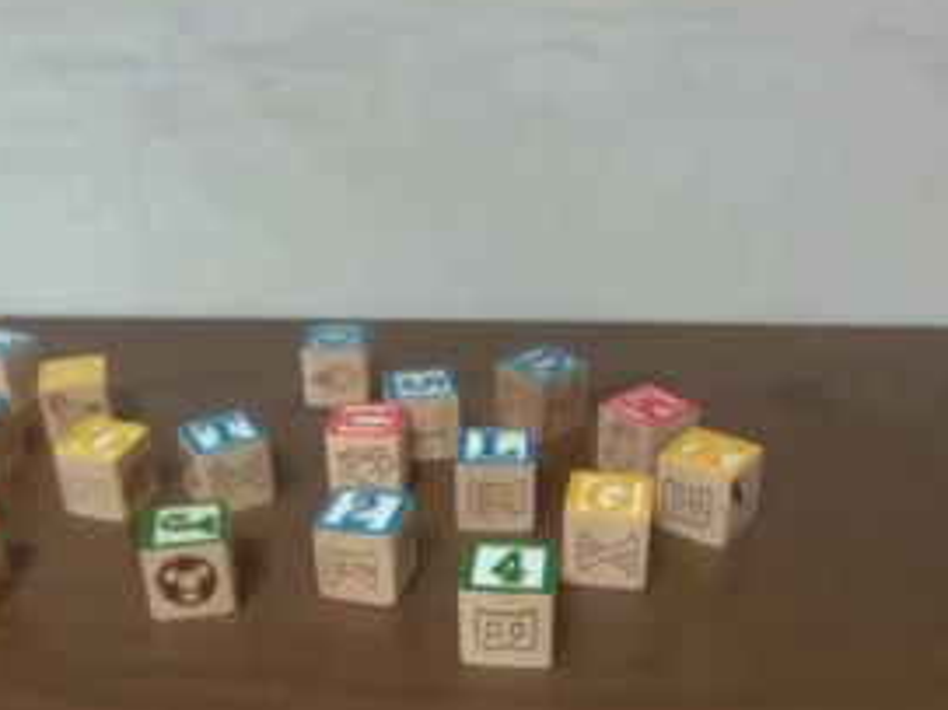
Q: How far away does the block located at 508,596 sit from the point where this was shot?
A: 362 mm
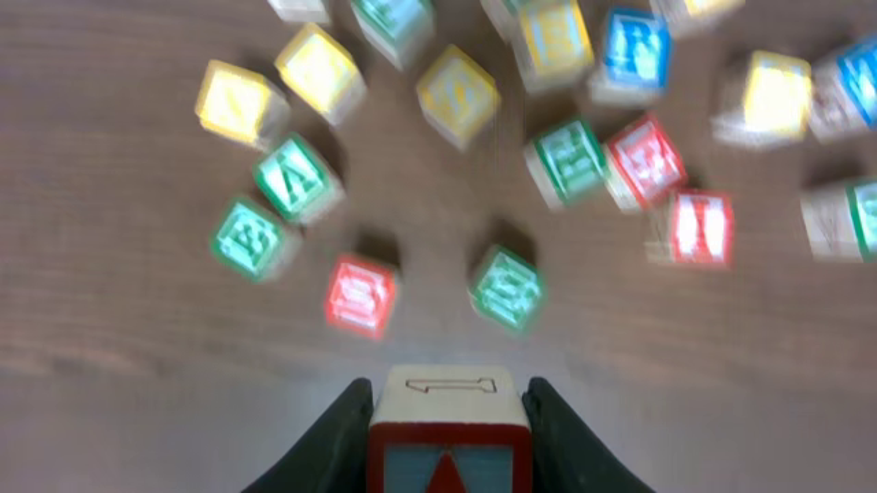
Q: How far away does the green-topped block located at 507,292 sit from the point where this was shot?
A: 226 mm
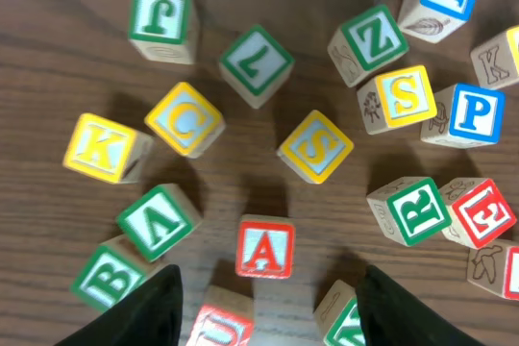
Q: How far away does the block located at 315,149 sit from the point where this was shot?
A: 169 mm
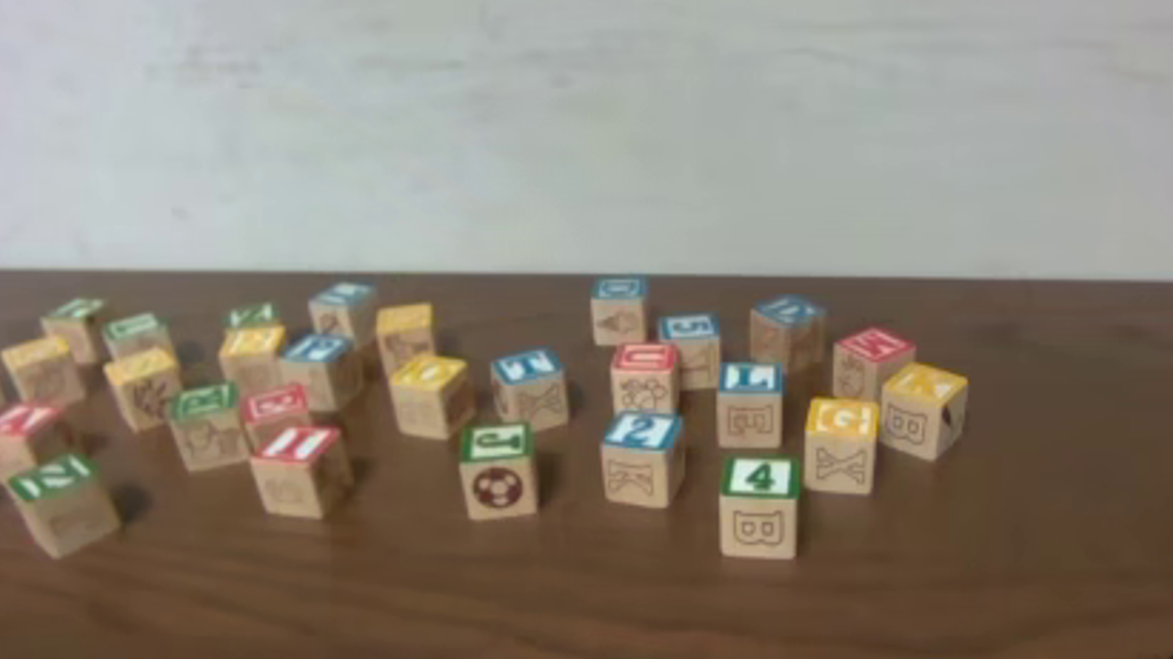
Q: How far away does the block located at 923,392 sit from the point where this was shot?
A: 420 mm
